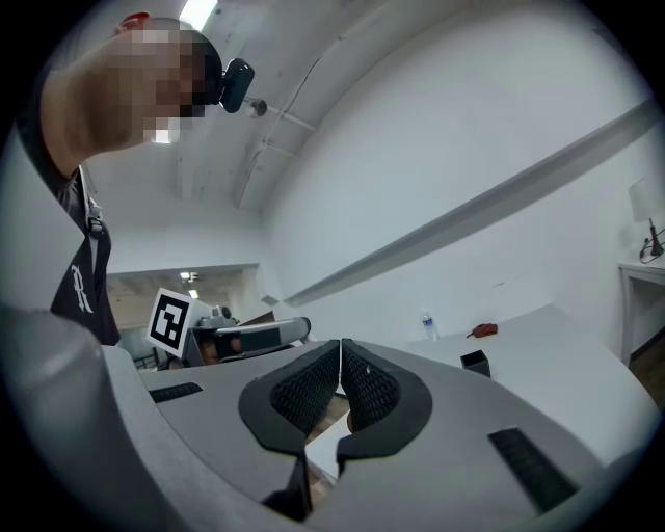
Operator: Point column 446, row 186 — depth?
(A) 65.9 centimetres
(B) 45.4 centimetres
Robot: A
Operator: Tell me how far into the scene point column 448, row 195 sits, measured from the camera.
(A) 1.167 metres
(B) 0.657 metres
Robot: B
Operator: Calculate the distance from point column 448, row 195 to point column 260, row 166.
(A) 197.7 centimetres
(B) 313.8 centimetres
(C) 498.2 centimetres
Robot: A
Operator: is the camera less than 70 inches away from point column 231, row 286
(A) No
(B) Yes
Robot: A
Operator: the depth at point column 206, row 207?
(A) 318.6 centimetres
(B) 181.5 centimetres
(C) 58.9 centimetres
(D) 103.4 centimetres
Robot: B
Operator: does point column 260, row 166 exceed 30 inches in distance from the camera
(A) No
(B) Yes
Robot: B
